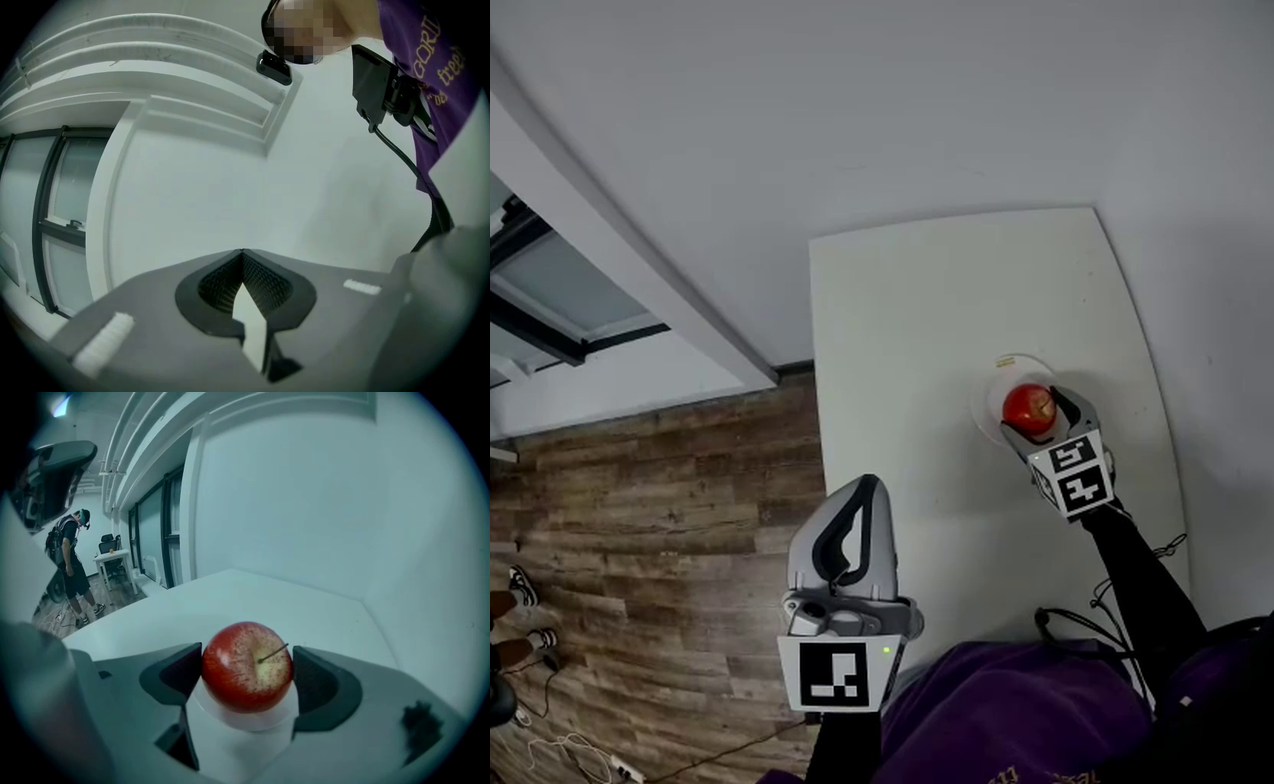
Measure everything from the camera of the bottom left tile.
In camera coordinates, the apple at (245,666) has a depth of 61 mm.
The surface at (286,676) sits 66 mm from the camera.
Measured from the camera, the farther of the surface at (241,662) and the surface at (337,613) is the surface at (337,613).
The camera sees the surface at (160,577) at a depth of 1833 mm.
